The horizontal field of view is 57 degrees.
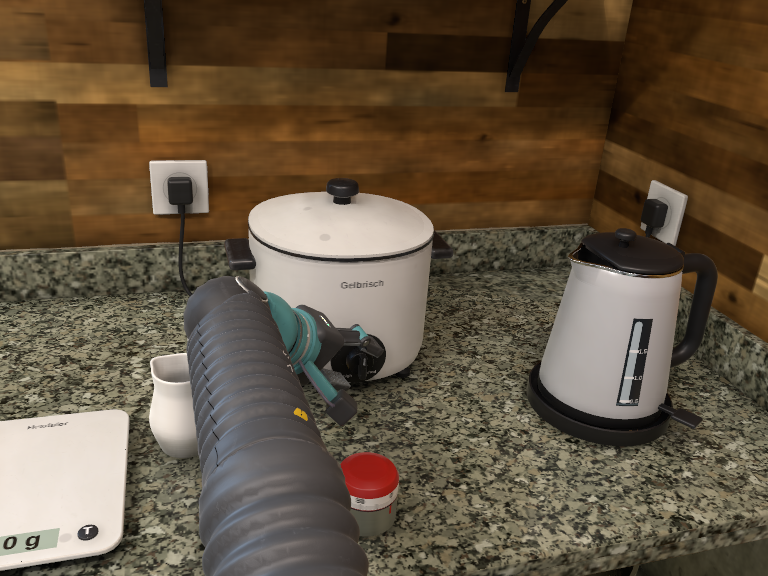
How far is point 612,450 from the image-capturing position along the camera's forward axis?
2.726 feet

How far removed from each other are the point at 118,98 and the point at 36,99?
10.8 centimetres

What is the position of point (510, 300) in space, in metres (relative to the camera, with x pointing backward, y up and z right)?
(-1.184, -0.021, 0.214)

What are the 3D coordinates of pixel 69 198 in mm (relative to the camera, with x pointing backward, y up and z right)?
(-1046, 133, -469)

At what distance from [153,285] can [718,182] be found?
86.9 centimetres

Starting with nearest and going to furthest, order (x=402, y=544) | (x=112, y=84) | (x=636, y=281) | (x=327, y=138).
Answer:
1. (x=402, y=544)
2. (x=636, y=281)
3. (x=112, y=84)
4. (x=327, y=138)

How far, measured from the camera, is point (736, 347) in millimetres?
970

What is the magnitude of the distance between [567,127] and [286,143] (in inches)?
19.46

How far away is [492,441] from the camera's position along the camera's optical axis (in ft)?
2.729

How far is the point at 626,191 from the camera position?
1211 mm

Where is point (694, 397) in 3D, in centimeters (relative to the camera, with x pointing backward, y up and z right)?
(-94.7, -14.8, 41.9)

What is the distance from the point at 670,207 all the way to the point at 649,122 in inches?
6.01

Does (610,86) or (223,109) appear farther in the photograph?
(610,86)

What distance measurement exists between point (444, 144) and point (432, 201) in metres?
0.101

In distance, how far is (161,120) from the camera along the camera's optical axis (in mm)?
1035

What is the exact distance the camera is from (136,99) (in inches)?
39.88

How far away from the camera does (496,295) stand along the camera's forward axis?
1199 millimetres

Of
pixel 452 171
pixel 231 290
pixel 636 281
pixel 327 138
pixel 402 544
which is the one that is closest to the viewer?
pixel 231 290

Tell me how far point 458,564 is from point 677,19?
866 mm

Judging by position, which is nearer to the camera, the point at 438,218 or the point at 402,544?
the point at 402,544

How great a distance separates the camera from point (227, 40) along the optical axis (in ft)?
3.324

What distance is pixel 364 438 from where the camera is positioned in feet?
2.696

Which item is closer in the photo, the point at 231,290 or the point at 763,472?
the point at 231,290
